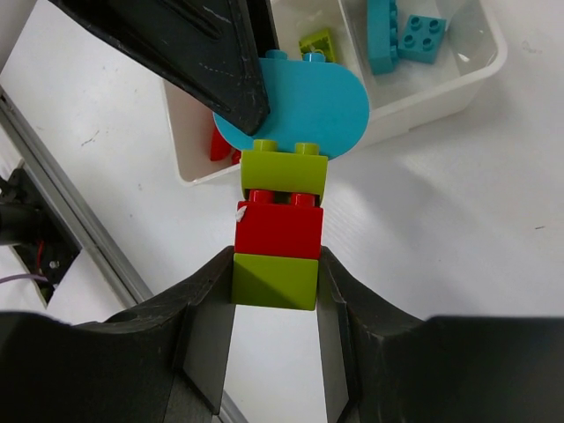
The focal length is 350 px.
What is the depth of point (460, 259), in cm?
29.9
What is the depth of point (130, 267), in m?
0.46
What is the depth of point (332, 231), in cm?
34.7
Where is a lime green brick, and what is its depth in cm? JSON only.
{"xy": [267, 281], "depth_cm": 12.6}
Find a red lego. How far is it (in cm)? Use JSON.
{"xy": [270, 229], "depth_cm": 12.6}
